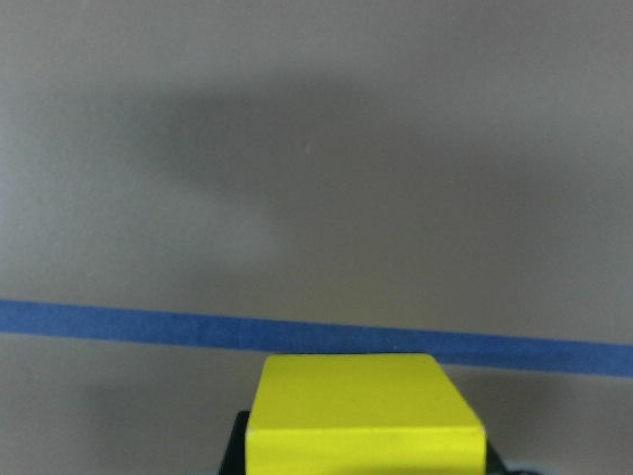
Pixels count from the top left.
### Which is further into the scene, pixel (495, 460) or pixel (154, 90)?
pixel (154, 90)

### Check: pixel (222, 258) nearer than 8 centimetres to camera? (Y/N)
N

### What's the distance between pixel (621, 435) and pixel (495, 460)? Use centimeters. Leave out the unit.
6.5

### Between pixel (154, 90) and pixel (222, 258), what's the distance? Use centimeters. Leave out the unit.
5.2

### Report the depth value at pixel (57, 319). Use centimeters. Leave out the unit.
15.6

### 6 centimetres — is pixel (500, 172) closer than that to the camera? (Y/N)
N

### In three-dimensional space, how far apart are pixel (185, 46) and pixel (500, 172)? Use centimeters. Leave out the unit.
9.7

